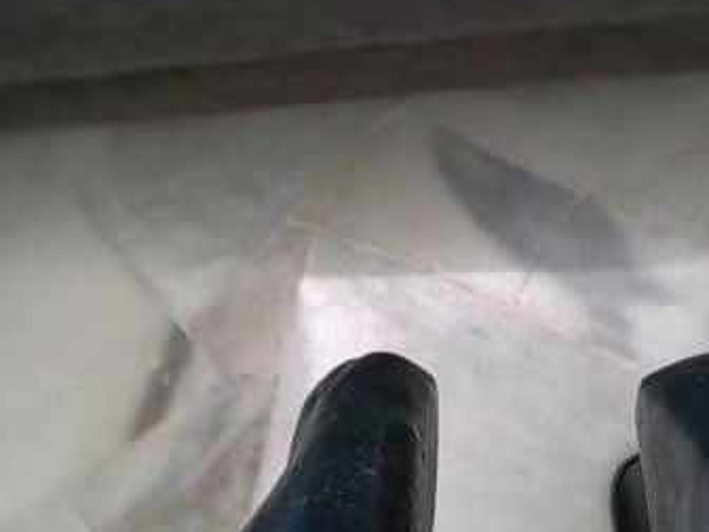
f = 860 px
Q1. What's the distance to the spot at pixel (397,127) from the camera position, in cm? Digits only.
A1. 70.3

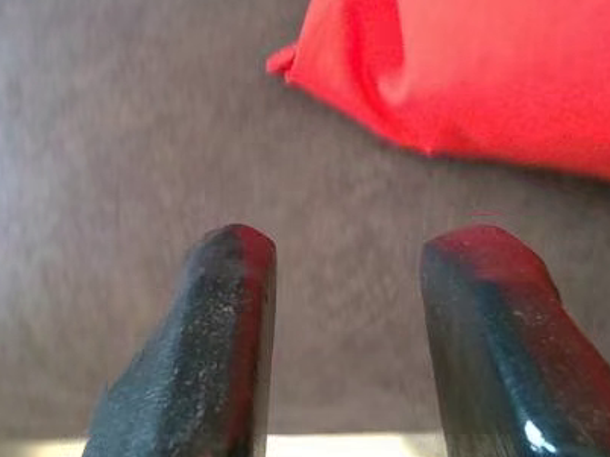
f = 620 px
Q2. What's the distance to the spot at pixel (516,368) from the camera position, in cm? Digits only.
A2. 6.3

